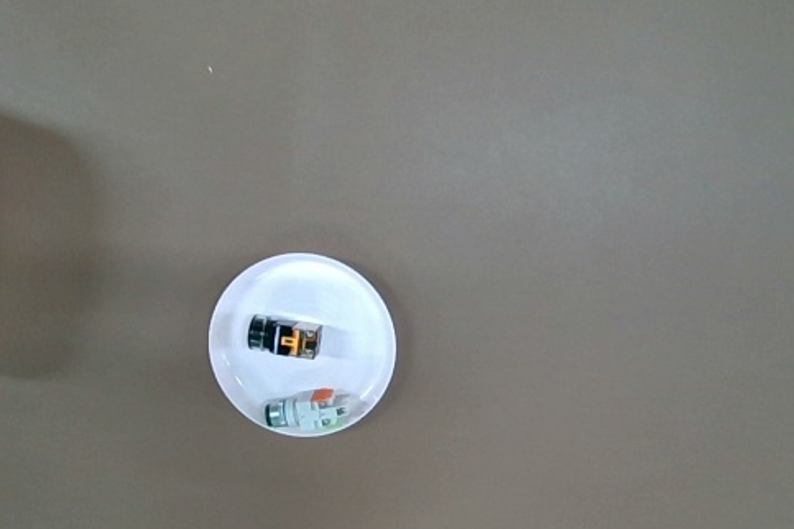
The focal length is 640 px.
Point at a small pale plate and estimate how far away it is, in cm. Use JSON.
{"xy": [313, 288], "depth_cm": 62.3}
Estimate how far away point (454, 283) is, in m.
0.627
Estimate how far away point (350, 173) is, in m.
0.609
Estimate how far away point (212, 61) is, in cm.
59.1
